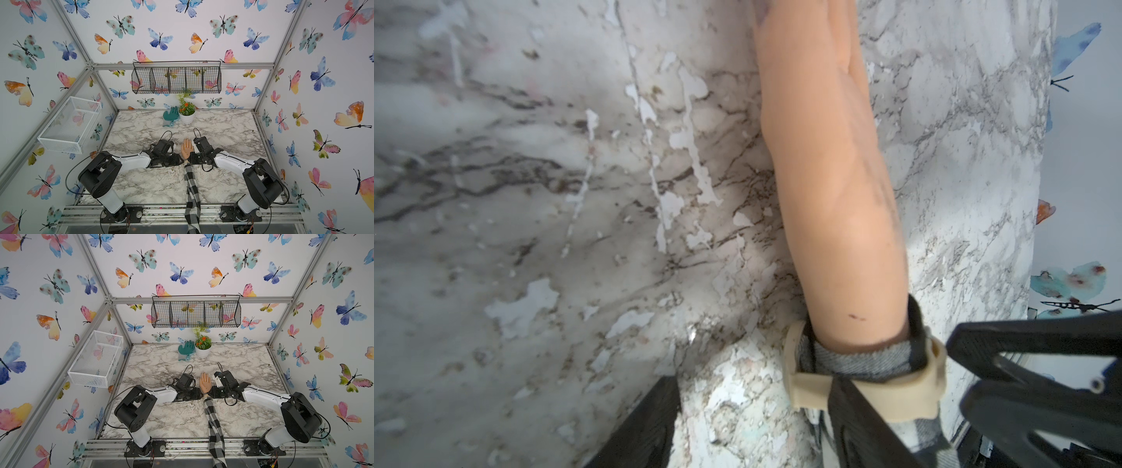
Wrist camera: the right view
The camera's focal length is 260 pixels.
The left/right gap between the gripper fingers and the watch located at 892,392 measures 5.0 centimeters right.
